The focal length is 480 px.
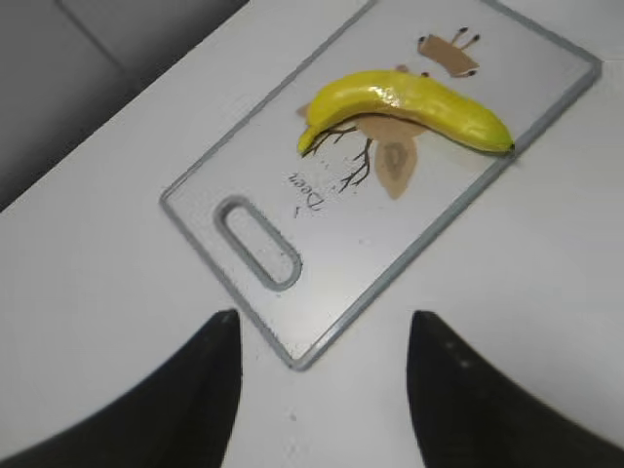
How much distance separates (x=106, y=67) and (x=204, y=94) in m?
0.120

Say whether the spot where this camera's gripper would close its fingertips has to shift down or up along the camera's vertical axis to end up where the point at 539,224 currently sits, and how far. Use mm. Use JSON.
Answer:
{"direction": "up", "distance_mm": 28}

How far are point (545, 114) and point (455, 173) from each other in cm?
9.0

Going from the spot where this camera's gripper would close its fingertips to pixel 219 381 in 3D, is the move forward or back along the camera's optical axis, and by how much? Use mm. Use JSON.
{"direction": "back", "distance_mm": 21}

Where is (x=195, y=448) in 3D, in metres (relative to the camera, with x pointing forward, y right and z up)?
(0.084, -0.021, -0.040)

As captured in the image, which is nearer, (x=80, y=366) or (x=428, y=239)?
(x=428, y=239)

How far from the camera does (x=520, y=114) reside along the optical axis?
1.371ft

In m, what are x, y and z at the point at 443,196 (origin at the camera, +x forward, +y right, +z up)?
(0.410, 0.110, 0.019)

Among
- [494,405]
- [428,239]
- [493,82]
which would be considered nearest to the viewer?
[494,405]

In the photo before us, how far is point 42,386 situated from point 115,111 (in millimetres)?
319

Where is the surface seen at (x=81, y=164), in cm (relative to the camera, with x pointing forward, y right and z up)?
(53.6, -26.0, 6.0)

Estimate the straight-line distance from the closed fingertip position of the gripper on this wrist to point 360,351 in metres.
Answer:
0.281

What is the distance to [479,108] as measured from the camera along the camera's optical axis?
39.6 cm

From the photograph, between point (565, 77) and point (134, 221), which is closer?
point (565, 77)

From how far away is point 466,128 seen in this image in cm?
39.5

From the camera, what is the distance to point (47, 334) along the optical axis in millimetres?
471

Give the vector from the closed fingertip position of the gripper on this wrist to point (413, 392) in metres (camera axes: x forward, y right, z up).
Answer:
(-0.008, 0.021, -0.008)

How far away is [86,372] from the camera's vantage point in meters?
0.446

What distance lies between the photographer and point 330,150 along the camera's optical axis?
1.489 feet

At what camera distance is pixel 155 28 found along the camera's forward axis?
0.548 metres

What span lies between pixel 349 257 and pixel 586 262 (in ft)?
0.599

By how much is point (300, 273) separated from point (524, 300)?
0.593 feet

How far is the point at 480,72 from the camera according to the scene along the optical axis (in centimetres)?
44.1

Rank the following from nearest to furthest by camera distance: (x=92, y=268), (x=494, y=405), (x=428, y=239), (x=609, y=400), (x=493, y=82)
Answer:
(x=494, y=405), (x=609, y=400), (x=428, y=239), (x=493, y=82), (x=92, y=268)

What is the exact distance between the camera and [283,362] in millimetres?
402

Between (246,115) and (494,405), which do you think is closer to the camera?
(494,405)

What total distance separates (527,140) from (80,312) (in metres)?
0.443
